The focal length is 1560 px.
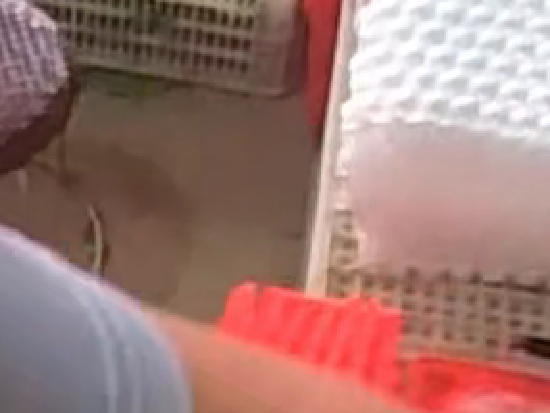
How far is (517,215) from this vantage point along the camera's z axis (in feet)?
4.659

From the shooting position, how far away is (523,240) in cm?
144.1

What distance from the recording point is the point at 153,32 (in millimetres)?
1898

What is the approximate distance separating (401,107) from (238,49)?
0.565 m

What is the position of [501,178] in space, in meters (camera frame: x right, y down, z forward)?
(0.193, -0.025, 1.388)

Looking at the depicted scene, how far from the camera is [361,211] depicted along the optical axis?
4.739 ft

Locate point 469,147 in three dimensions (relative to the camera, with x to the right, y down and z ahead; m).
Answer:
(0.165, -0.052, 1.369)

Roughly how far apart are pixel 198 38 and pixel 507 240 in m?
0.593

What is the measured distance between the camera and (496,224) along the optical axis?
4.702ft

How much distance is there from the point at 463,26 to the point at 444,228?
0.183 meters

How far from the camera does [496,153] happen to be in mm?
1371

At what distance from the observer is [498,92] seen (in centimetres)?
139.8

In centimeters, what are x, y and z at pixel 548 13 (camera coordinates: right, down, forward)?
(24.1, -17.2, 142.5)

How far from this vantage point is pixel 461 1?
1.425 meters

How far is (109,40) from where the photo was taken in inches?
75.25
